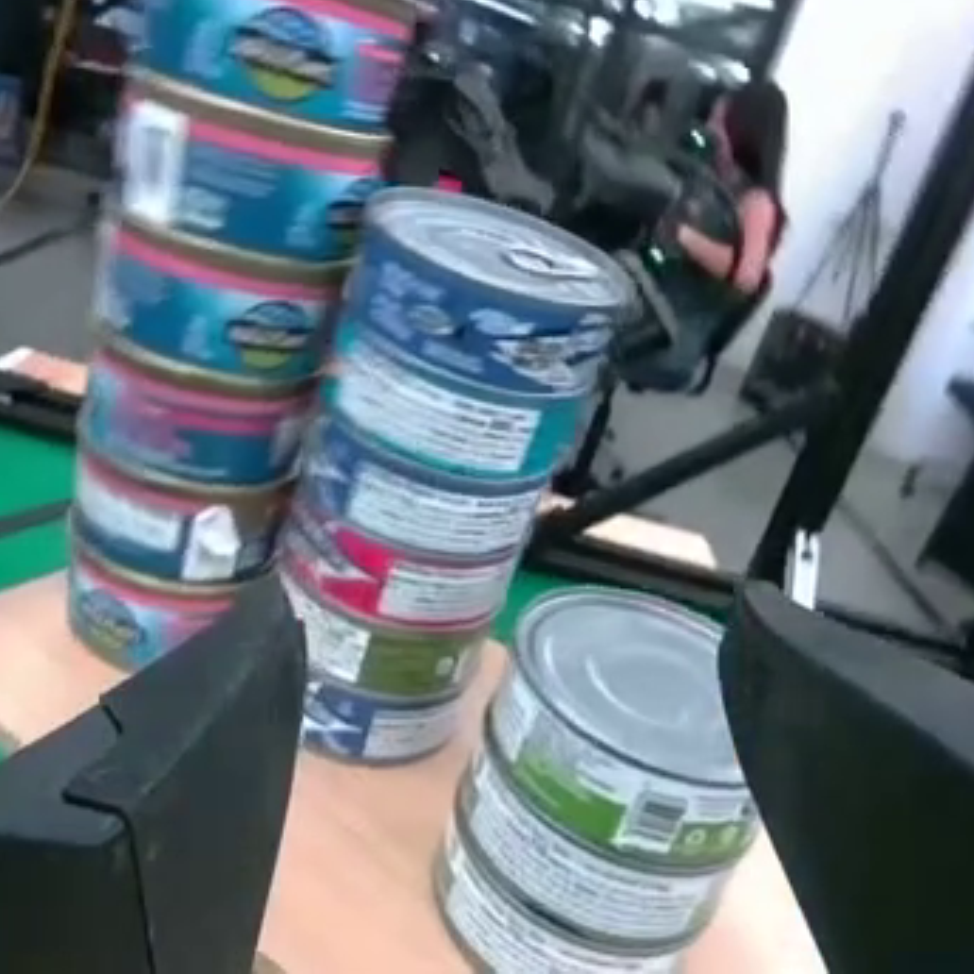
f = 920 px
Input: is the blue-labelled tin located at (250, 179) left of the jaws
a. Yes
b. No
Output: a
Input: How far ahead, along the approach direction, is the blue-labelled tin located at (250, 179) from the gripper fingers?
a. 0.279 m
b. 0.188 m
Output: b
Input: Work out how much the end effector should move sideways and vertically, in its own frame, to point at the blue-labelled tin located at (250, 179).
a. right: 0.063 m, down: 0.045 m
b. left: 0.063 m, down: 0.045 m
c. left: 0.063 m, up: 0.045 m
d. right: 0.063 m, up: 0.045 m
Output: c
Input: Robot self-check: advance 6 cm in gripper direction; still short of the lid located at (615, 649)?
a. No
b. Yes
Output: b
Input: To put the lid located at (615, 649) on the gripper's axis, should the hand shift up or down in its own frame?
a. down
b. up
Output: a
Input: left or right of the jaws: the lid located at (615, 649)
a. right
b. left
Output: a
